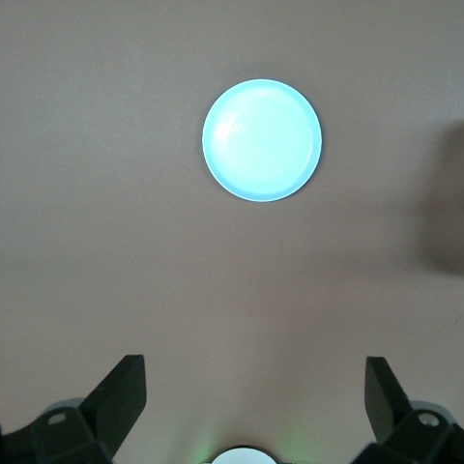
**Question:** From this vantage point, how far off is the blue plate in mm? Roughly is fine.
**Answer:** about 586 millimetres

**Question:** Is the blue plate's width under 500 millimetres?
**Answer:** yes

